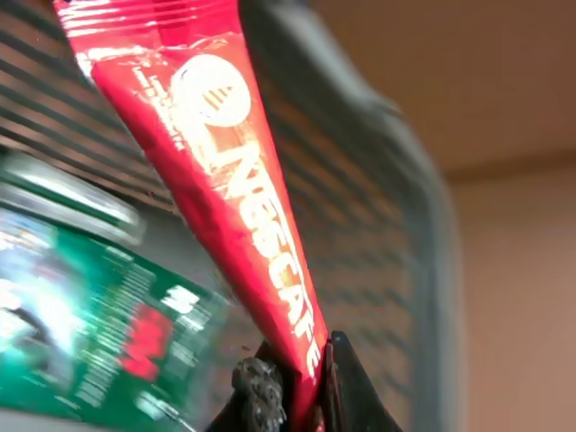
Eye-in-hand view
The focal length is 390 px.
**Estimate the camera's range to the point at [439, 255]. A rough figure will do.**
32 cm

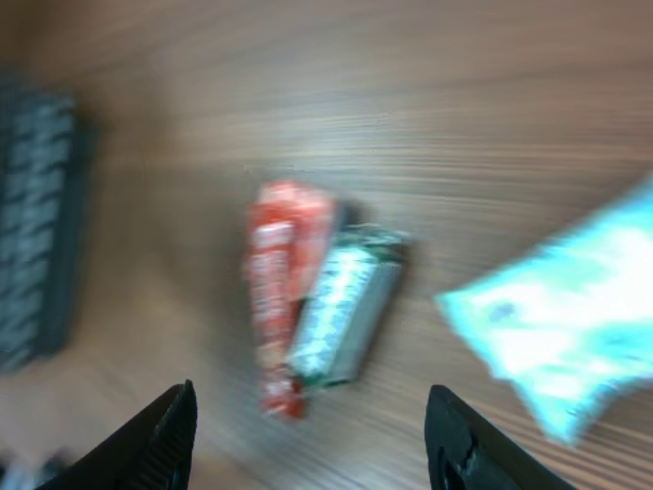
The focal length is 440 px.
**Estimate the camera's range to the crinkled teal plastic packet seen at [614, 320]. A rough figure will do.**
18 cm

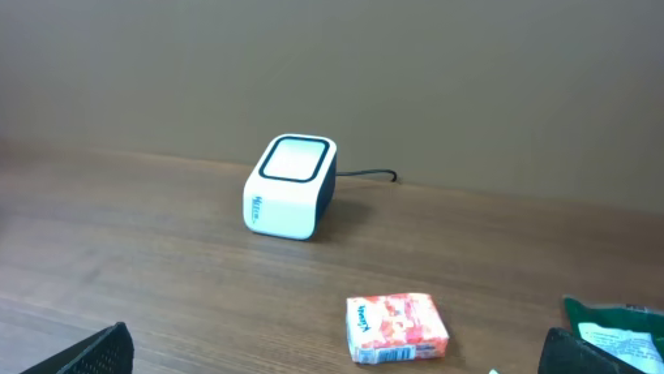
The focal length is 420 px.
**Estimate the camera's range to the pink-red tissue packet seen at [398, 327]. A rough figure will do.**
33 cm

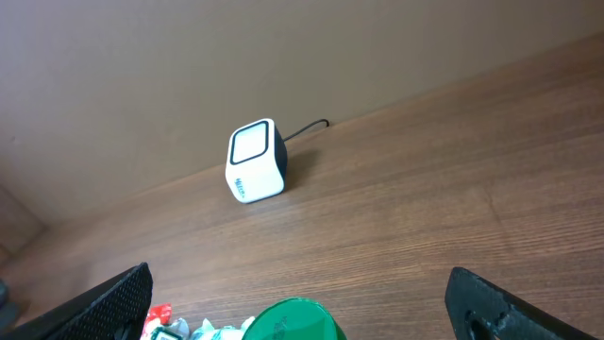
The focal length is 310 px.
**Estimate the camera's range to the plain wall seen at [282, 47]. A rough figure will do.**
55 cm

